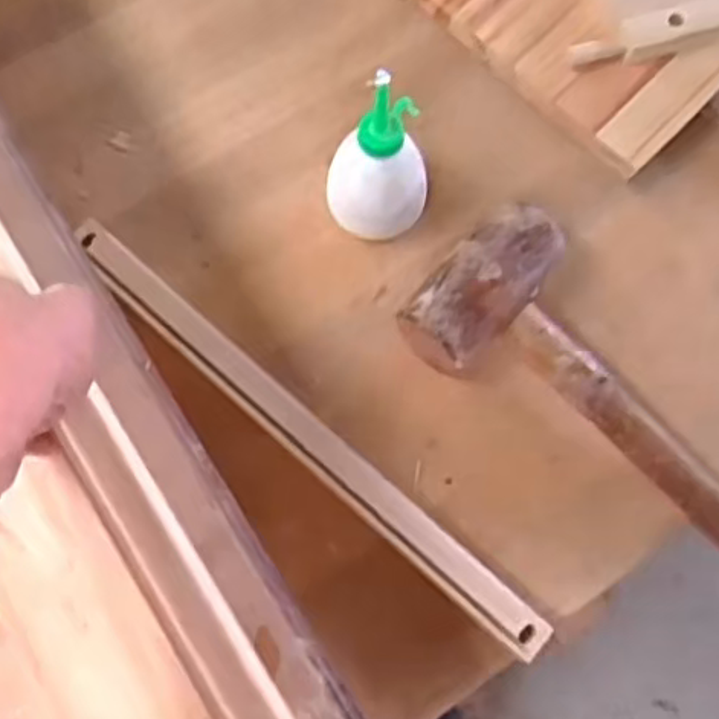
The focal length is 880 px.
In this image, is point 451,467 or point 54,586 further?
point 451,467

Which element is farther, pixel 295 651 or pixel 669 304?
pixel 669 304

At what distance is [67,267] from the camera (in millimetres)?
490

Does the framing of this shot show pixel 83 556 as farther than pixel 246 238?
No

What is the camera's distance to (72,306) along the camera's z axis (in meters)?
0.37

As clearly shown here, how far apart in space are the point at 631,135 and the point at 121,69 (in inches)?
13.48

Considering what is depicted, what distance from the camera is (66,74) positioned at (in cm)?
59.2

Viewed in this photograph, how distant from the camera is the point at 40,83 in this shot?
58.6 cm

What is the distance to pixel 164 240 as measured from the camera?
0.58 m

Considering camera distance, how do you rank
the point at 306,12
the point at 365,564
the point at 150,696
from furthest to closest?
the point at 306,12 > the point at 365,564 > the point at 150,696

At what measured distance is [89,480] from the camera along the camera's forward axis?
0.37m

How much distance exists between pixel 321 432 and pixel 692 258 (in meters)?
0.27

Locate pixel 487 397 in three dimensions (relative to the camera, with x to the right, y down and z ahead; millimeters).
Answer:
(80, 24, 554)

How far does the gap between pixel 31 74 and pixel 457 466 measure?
1.259 feet

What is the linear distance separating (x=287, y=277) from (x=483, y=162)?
0.15 m

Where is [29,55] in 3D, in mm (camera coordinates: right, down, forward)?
(-224, -206, 591)

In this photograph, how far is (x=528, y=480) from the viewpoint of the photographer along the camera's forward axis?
0.56m

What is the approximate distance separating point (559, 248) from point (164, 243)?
0.827ft

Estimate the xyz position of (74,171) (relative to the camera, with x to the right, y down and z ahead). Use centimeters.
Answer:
(-18.9, -12.4, 57.8)

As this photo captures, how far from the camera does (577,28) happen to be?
57.3 cm

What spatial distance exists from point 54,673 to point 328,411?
221 mm

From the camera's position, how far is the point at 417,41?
24.24 inches

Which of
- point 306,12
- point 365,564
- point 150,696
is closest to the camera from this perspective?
point 150,696
